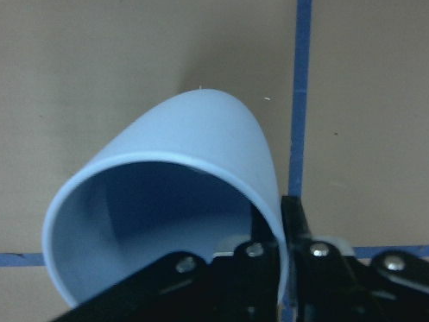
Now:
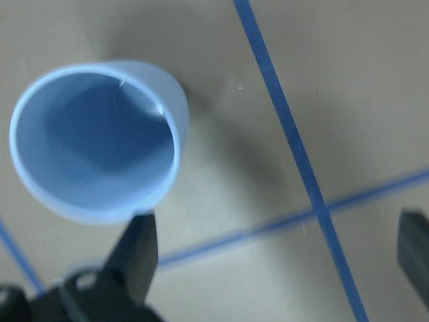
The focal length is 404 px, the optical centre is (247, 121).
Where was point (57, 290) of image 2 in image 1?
on the gripper
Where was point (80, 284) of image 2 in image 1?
on the gripper
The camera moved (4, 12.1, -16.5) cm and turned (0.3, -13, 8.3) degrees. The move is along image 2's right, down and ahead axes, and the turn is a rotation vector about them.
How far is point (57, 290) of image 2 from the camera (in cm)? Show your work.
Match in image 1: it moves with the camera, so can't triangulate
Depth ≈ 10.2 cm
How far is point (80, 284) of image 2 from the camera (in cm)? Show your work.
Match in image 1: it moves with the camera, so can't triangulate
Depth ≈ 9.7 cm
